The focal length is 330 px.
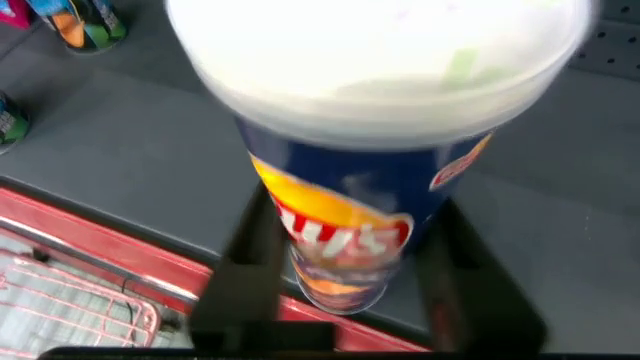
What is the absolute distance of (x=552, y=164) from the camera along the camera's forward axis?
278 mm

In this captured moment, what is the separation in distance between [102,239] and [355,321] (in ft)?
0.661

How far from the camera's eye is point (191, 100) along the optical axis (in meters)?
0.317

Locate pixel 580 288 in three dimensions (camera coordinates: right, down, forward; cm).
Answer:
(17.7, 7.4, 22.7)

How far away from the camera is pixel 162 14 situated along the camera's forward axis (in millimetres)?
385

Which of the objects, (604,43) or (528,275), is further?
(604,43)

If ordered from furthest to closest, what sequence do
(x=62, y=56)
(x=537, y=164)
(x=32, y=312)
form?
1. (x=32, y=312)
2. (x=62, y=56)
3. (x=537, y=164)

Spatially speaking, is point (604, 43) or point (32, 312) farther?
point (32, 312)

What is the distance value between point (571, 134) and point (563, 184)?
5.7cm

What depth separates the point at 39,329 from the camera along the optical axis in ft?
3.357

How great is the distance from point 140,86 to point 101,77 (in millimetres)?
44

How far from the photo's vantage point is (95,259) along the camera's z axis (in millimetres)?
263

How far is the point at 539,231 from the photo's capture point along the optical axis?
247 mm

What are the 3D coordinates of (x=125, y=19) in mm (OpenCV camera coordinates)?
(-223, -183, 376)

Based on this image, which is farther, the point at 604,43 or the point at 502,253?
the point at 604,43

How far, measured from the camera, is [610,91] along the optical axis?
319mm

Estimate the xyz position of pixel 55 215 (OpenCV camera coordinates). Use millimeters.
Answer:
(-211, 28, 261)

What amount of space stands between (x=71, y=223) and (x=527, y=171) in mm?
370

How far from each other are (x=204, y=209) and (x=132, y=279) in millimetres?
79

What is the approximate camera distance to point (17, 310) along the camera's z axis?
1.049 m

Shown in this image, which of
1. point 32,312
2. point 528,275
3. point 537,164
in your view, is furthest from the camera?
point 32,312

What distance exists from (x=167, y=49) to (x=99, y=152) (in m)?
0.138

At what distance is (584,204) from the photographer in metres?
0.259
